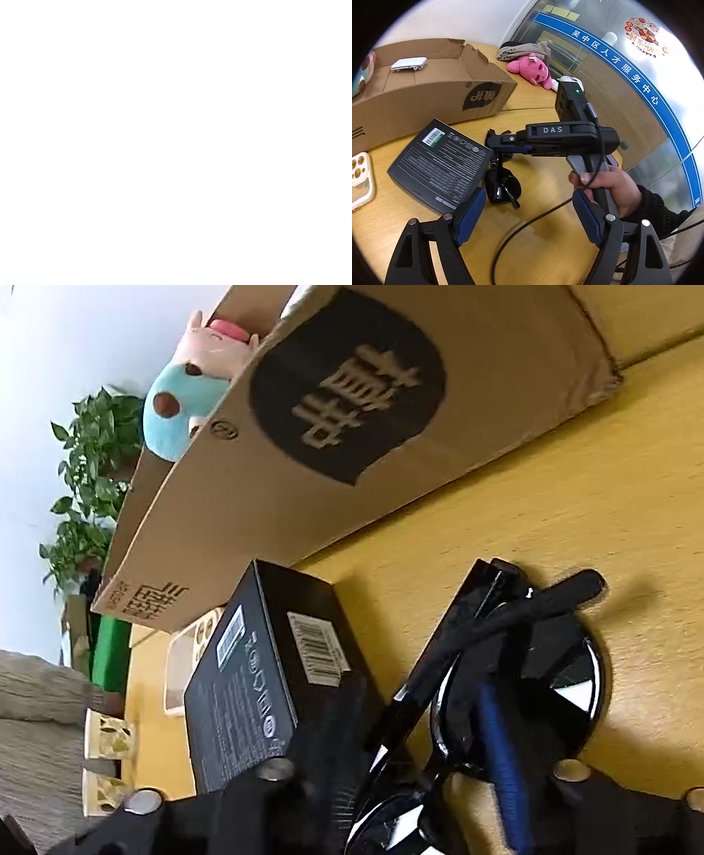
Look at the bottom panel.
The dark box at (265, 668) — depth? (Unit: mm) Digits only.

153

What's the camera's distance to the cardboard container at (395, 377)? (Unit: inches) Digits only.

4.3

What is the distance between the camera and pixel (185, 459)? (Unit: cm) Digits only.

14.9

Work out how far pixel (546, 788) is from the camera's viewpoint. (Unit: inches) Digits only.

2.7

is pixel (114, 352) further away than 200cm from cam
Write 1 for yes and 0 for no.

0

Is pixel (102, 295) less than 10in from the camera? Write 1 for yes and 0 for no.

0

